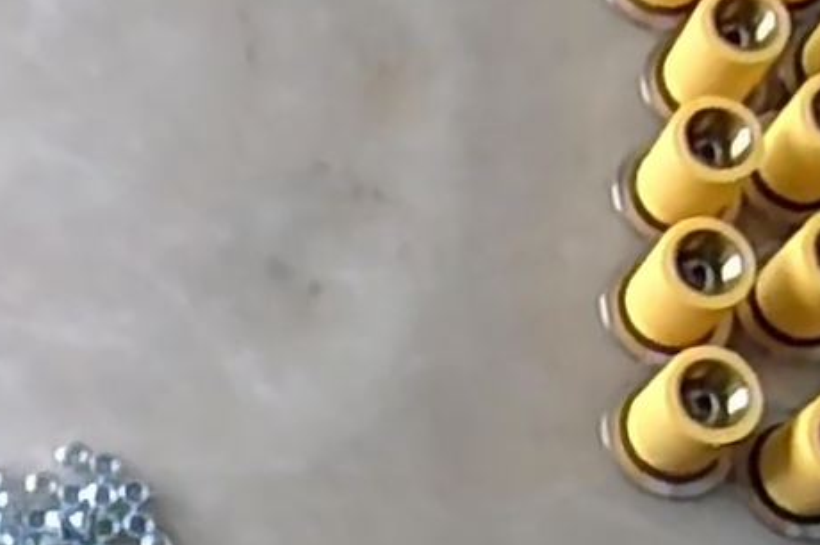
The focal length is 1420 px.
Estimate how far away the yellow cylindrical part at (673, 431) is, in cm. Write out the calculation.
Edges: (631, 481), (750, 366)
Real span ≈ 3.7 cm
Apparent span = √((750 − 631)² + (481 − 366)²) = 165 px
Depth = focal length × real span / apparent span = 1420 × 3.7 / 165 = 31.8 cm
